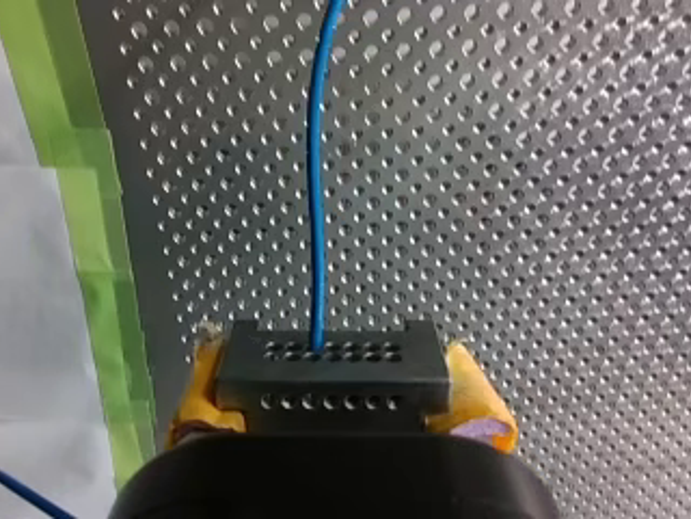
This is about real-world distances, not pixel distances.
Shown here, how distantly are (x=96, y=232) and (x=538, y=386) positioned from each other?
1.226 ft

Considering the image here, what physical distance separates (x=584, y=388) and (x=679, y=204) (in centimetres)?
17.3

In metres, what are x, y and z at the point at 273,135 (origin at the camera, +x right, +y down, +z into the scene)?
(-0.048, -0.082, 0.430)

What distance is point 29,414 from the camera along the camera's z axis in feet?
1.81

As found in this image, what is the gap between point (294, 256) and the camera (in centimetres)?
48.1

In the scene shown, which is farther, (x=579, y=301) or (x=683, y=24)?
(x=579, y=301)

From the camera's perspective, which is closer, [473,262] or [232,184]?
[232,184]

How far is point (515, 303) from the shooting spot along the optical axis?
0.51 m

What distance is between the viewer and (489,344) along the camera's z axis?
0.53 meters

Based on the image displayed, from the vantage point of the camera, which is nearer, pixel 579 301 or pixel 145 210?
pixel 145 210

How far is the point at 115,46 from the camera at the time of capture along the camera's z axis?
39.8cm

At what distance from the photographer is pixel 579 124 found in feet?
1.43

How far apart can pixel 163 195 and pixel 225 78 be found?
9.3cm

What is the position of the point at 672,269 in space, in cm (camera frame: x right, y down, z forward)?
(24.4, 0.8, 49.7)

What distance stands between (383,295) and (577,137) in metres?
0.17

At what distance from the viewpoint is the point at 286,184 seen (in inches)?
17.71

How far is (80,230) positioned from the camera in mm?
460

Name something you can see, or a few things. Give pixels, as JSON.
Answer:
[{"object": "black connector", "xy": [333, 375]}, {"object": "blue cable", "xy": [316, 163]}]
